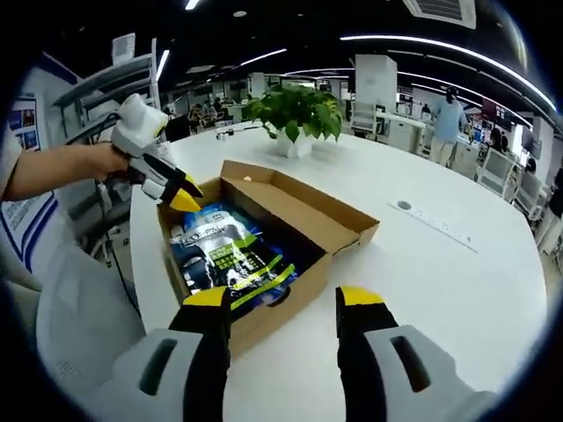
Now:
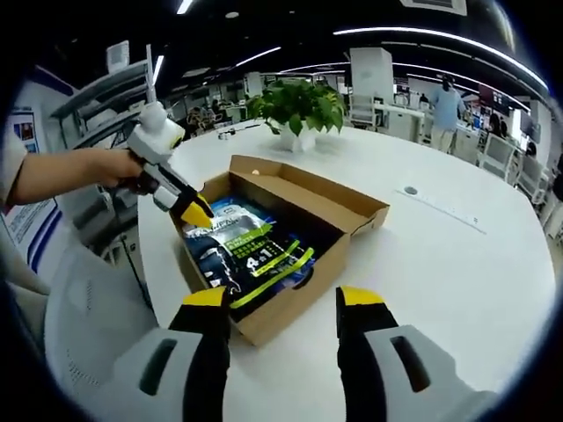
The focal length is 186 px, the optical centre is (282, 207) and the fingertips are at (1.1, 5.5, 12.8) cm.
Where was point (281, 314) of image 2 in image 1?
[258, 328]
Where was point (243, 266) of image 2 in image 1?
[224, 278]
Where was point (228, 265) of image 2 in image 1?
[210, 275]
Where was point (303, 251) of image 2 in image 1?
[284, 266]
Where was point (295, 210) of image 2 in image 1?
[280, 223]
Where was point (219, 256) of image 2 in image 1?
[202, 265]
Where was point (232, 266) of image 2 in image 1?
[213, 277]
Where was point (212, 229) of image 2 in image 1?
[198, 237]
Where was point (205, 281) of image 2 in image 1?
[186, 290]
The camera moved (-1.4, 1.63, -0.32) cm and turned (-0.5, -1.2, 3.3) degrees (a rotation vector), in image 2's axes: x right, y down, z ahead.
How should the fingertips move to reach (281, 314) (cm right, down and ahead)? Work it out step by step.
Match in image 1: (258, 328)
Lens distortion: too large to triangulate
Estimated depth ≈ 16.8 cm
Right of the camera ≈ 0.0 cm
Down from the camera ≈ 10.9 cm
Offset = (right, down, depth) − fingertips = (0.0, 10.9, 16.8) − (1.1, 5.5, 12.8) = (-1.1, 5.4, 4.0) cm
Between the fingers? no
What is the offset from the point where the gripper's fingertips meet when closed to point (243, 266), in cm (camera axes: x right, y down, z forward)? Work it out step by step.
Match in image 1: (224, 278)
Lens distortion: too large to triangulate
Estimated depth ≈ 20.5 cm
Right of the camera ≈ -4.5 cm
Down from the camera ≈ 6.9 cm
Offset = (right, down, depth) − fingertips = (-4.5, 6.9, 20.5) − (1.1, 5.5, 12.8) = (-5.6, 1.4, 7.7) cm
Between the fingers? no
